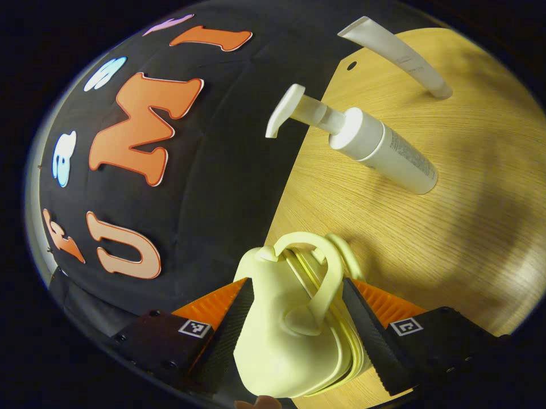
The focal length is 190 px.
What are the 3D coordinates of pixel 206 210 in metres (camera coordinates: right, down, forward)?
(-0.214, 0.021, 0.553)

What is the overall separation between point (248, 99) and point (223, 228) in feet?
1.56

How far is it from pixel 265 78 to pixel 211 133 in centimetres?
26.0

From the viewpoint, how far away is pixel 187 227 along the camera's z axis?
546mm

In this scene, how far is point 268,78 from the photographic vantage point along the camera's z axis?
1.473 ft

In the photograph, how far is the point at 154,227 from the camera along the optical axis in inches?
19.93

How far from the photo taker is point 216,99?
441mm

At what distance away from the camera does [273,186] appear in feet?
2.01

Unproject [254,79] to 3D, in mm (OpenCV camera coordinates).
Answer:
(-73, -435, 435)

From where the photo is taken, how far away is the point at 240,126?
501mm

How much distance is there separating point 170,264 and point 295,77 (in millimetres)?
867

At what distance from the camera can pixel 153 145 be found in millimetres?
432

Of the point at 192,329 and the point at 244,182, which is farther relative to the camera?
the point at 244,182

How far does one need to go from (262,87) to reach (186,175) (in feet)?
1.25

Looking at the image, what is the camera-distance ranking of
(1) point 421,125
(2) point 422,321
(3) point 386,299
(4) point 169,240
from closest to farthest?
1. (2) point 422,321
2. (3) point 386,299
3. (1) point 421,125
4. (4) point 169,240

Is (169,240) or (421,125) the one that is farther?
(169,240)

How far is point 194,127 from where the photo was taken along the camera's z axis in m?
0.46
